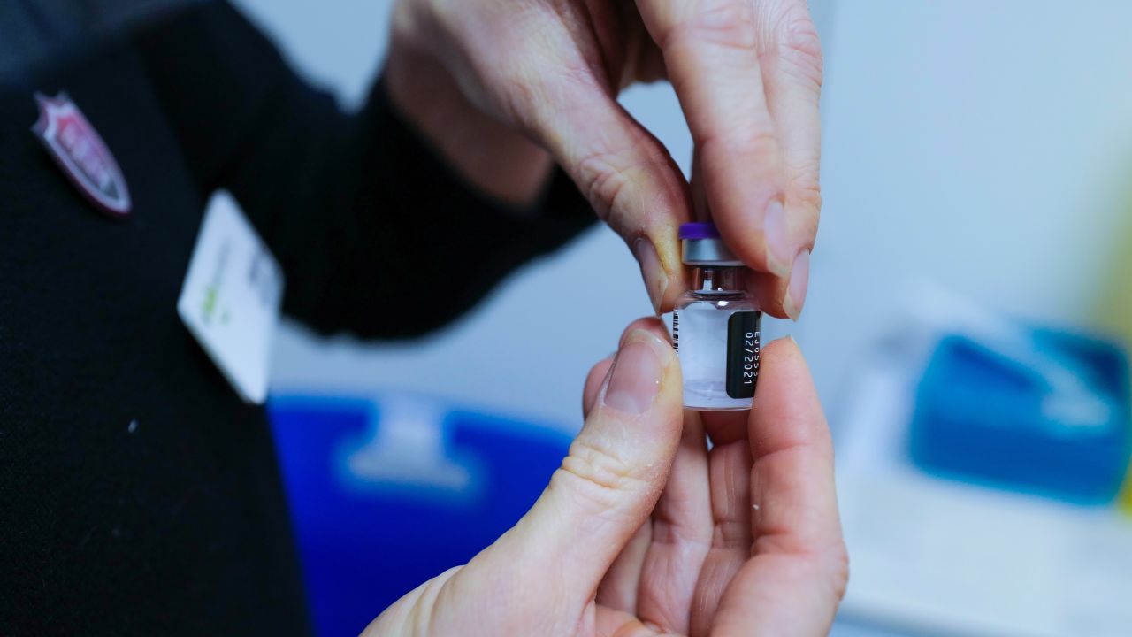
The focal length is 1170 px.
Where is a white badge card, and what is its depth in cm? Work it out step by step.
Position in the image: (233, 297)
Opposite edges: (219, 193), (247, 402)
Apparent size = √((247 − 219)² + (402 − 193)²) = 211 px
Physical size ≈ 5.5 cm
Depth = focal length × physical size ÷ apparent size = 1170 × 5.5 ÷ 211 = 30.5 cm
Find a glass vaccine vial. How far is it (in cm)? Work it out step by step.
Position in the image: (715, 326)
Opposite edges: (707, 224), (722, 410)
Apparent size = √((722 − 707)² + (410 − 224)²) = 187 px
Physical size ≈ 3.9 cm
Depth = focal length × physical size ÷ apparent size = 1170 × 3.9 ÷ 187 = 24.4 cm
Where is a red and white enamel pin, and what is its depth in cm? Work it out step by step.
Position in the image: (81, 154)
Opposite edges: (39, 93), (126, 216)
Apparent size = √((126 − 39)² + (216 − 93)²) = 151 px
Physical size ≈ 3.4 cm
Depth = focal length × physical size ÷ apparent size = 1170 × 3.4 ÷ 151 = 26.3 cm
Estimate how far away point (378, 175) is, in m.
0.374
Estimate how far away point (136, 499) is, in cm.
24.6
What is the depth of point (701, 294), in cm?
24.3
